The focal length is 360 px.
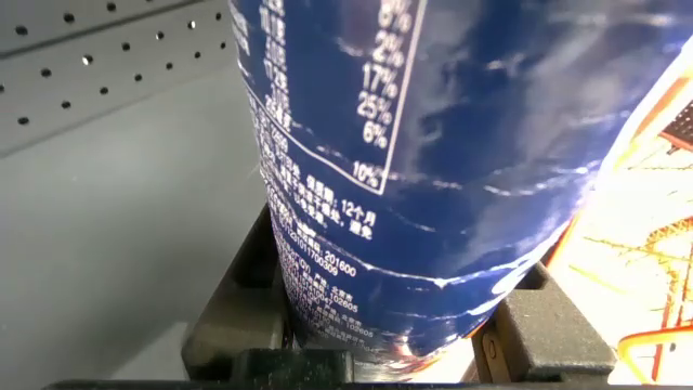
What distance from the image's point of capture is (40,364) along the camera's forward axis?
0.152m

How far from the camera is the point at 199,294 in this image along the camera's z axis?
0.181 meters

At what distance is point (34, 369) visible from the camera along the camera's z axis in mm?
151

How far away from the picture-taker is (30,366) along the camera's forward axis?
0.497ft

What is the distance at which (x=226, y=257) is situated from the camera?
7.67 inches

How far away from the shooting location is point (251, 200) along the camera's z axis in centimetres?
21.6

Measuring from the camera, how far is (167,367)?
15.9 cm
